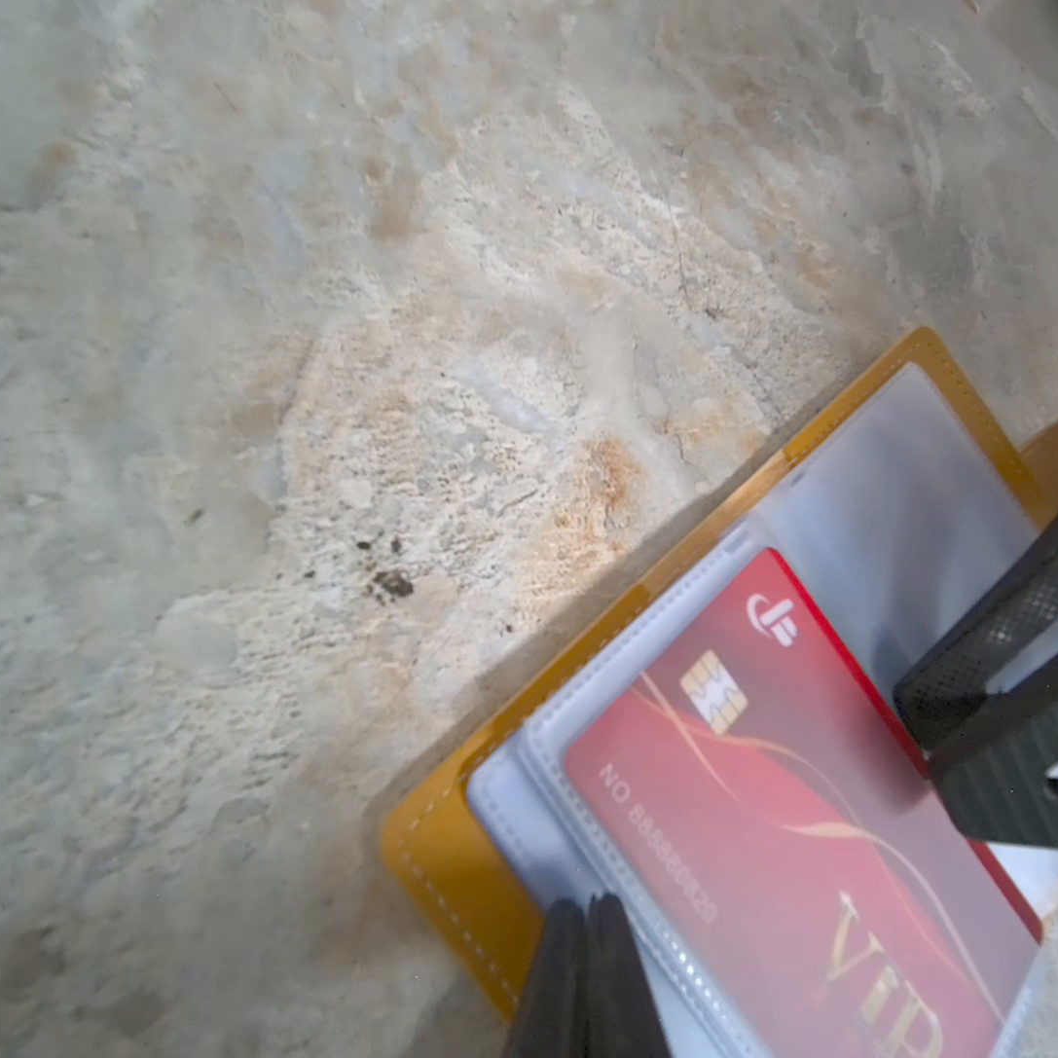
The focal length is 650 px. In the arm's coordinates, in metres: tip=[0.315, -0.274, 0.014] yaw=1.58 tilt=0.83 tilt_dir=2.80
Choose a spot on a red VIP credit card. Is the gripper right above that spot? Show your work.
Red VIP credit card: at (775, 825)
Spot straight below the gripper: (556, 923)
Offset right in the picture ≈ 0.033 m
Offset up in the picture ≈ 0.014 m
Picture right, in the arm's axes = (cos(yaw), sin(yaw)) = (cos(1.58), sin(1.58)) = (-0.009, 1.000)
Picture up, in the arm's axes = (-sin(yaw), cos(yaw)) = (-1.000, -0.009)
Move = offset right × picture right + offset up × picture up = 0.033 × (-0.009, 1.000) + 0.014 × (-1.000, -0.009) = (-0.014, 0.033) m
Goal = tip + move = (0.315, -0.274) + (-0.014, 0.033) = (0.301, -0.241) m
Distance to move = √((-0.014)² + 0.033²) = 0.036 m
Lined up (within 0.02 m)? 0.036 ≥ 0.02, so no
